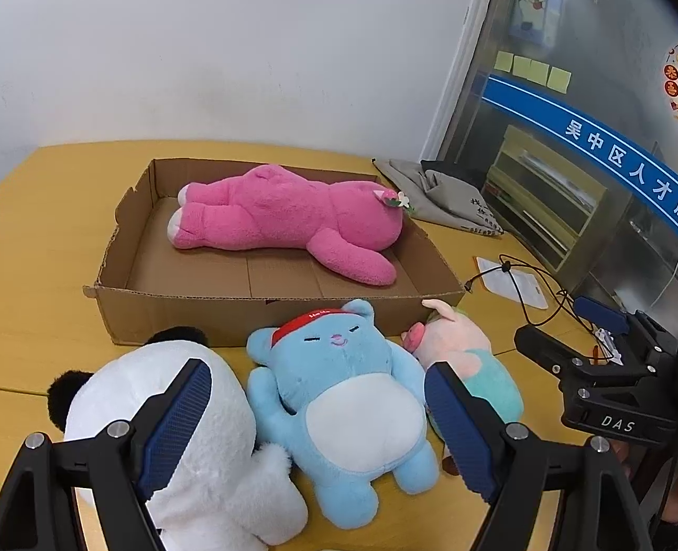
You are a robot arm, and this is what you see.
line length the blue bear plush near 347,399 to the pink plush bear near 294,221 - 11.5 inches
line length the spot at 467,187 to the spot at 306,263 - 26.4 inches
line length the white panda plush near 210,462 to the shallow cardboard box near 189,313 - 6.3 inches
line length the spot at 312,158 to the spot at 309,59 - 12.1 inches
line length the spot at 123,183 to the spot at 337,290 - 20.8 inches
